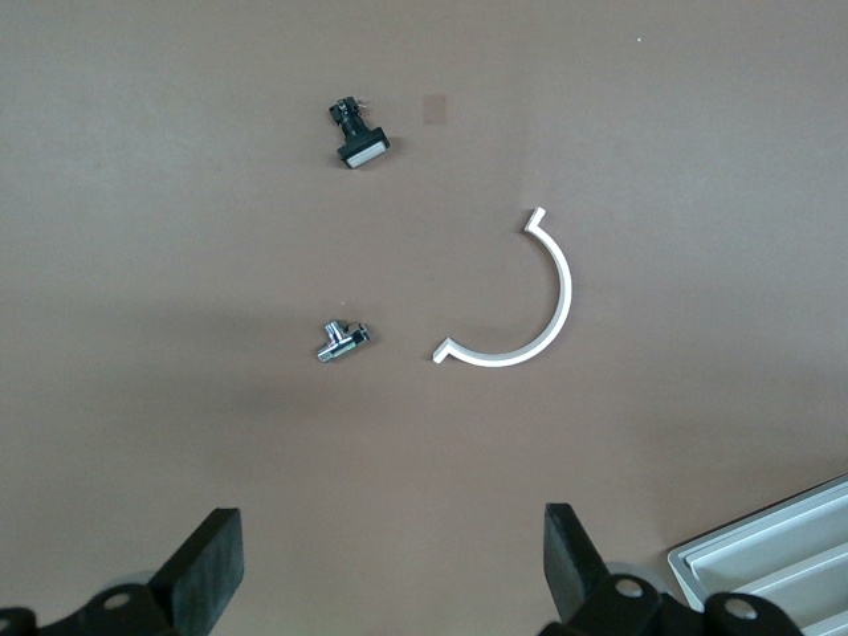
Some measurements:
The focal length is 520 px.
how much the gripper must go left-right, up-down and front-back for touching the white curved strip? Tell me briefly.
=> Shift 0.031 m to the right, 0.003 m up and 0.382 m forward.
